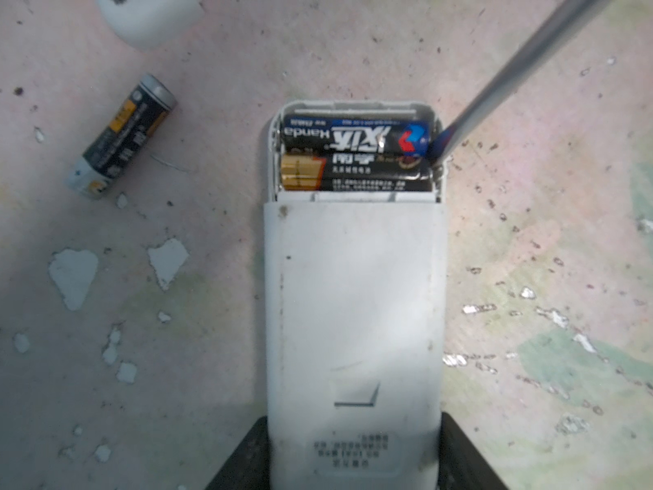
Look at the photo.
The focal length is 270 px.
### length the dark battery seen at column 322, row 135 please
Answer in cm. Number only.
4.3

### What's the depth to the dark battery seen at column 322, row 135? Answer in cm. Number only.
8.1

